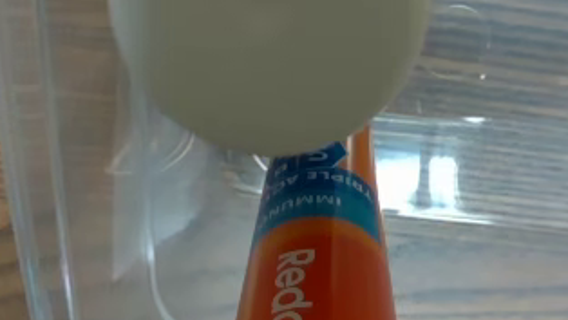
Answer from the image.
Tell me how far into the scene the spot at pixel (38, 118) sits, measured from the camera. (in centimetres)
Somewhere near 18.2 centimetres.

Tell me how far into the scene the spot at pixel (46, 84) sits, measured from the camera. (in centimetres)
Somewhere near 17.8 centimetres.

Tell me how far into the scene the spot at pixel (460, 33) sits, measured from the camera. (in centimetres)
Somewhere near 16.2 centimetres.

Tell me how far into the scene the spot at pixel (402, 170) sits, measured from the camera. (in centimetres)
Somewhere near 18.0 centimetres.

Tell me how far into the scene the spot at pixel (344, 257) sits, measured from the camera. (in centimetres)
Somewhere near 9.6 centimetres.

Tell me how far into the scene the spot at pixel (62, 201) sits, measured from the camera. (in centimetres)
Somewhere near 19.3 centimetres.

